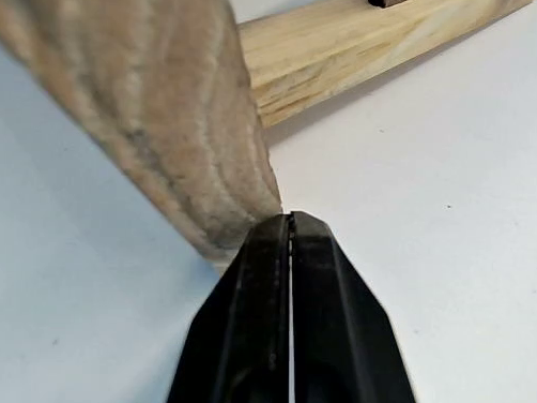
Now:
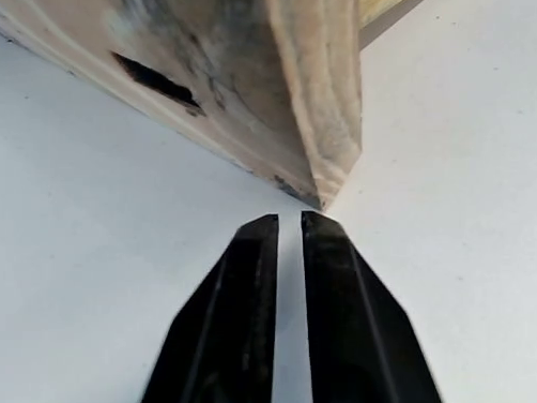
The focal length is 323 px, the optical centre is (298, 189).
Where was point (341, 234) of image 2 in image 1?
on the gripper
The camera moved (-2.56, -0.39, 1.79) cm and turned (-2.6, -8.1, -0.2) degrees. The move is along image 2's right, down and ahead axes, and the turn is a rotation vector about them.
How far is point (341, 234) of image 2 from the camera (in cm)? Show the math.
Same point in image 1: it moves with the camera, so can't triangulate
Depth by eye ≈ 8.5 cm
